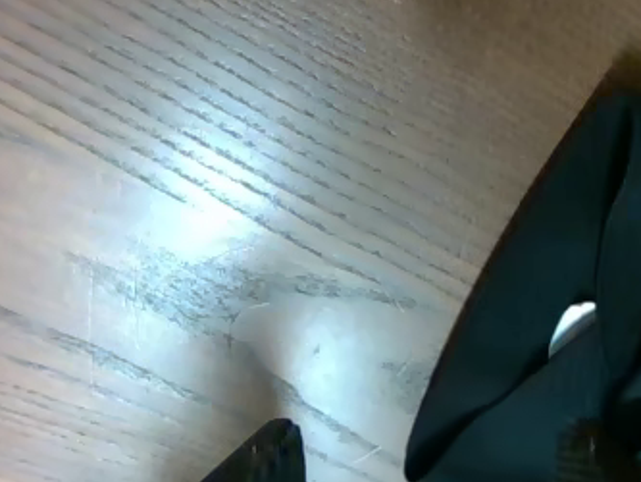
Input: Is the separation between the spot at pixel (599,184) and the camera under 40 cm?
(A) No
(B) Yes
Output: (B) Yes
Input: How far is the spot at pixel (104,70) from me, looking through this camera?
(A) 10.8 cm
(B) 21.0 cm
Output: (B) 21.0 cm
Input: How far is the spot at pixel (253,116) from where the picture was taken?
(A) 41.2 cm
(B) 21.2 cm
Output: (B) 21.2 cm
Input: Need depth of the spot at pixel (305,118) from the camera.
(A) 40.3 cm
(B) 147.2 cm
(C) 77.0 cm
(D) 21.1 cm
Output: (D) 21.1 cm
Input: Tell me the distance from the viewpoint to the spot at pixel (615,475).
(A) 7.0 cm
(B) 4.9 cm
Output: (A) 7.0 cm
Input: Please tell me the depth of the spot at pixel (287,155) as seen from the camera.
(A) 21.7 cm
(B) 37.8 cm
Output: (A) 21.7 cm
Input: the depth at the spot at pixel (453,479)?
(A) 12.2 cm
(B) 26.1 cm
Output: (B) 26.1 cm
